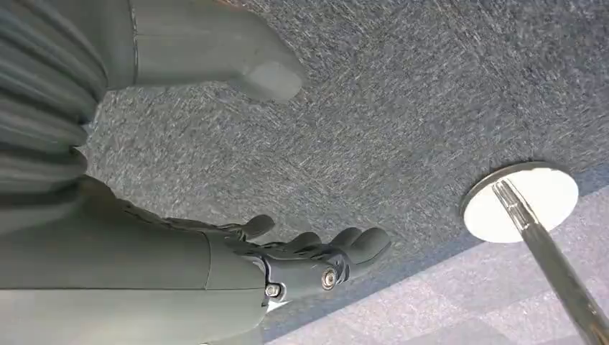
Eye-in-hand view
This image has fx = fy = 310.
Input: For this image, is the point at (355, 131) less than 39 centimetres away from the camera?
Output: Nope.
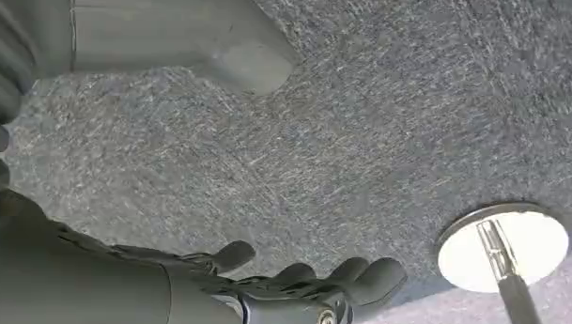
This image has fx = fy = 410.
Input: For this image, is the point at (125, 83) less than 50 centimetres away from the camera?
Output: Nope.
